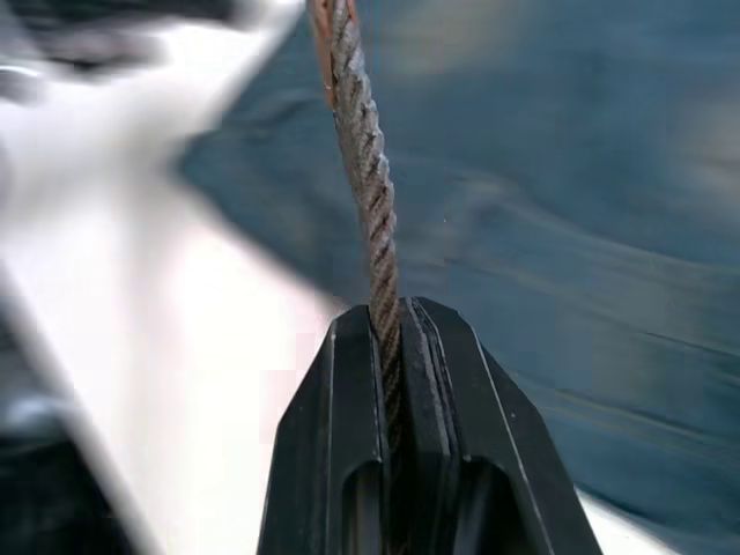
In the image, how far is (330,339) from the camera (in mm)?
73

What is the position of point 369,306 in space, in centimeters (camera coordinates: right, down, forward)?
(0.0, 0.6, 8.0)

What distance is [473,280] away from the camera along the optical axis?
0.774 feet

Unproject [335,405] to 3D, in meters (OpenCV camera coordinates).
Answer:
(-0.005, 0.018, 0.062)

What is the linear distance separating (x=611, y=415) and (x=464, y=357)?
157 mm

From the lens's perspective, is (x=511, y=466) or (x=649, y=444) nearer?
(x=511, y=466)

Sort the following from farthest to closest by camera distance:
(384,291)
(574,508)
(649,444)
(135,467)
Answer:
(135,467) → (649,444) → (384,291) → (574,508)

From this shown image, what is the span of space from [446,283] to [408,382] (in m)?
0.18

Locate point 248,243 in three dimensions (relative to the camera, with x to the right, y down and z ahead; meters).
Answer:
(-0.083, -0.020, 0.307)

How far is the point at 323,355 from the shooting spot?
2.77 inches

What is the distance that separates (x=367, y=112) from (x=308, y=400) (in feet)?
0.16

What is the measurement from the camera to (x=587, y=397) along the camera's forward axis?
195mm

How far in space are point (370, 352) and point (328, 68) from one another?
50mm

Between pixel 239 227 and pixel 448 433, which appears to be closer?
pixel 448 433

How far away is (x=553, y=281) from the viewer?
0.22 meters

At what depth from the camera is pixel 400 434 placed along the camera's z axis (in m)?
0.07

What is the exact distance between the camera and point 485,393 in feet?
0.21

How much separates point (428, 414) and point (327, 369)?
16 mm

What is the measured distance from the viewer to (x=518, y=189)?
0.26 m

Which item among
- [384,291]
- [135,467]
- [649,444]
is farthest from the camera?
[135,467]

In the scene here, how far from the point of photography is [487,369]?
0.222 feet

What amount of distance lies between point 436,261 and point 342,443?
19.5cm

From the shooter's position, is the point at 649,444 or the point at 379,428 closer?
the point at 379,428
